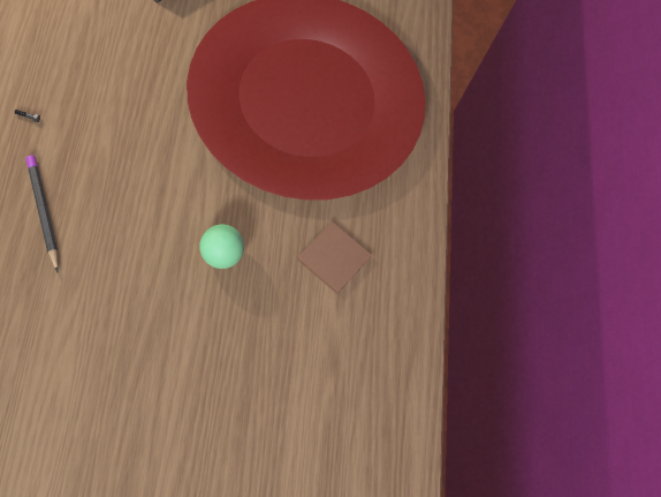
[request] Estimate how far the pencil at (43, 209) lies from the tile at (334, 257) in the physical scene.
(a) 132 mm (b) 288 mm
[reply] b
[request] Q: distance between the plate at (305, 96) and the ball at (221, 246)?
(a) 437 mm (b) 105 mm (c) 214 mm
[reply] c
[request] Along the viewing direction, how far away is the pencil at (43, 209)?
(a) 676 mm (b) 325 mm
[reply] a
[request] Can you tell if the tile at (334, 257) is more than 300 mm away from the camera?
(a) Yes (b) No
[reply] a
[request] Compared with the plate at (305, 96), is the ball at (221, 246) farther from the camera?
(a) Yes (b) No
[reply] b
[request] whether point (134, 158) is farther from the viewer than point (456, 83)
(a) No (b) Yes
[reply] a
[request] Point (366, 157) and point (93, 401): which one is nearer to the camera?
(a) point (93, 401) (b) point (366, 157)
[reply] a
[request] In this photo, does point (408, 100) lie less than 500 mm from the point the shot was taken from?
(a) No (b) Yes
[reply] a
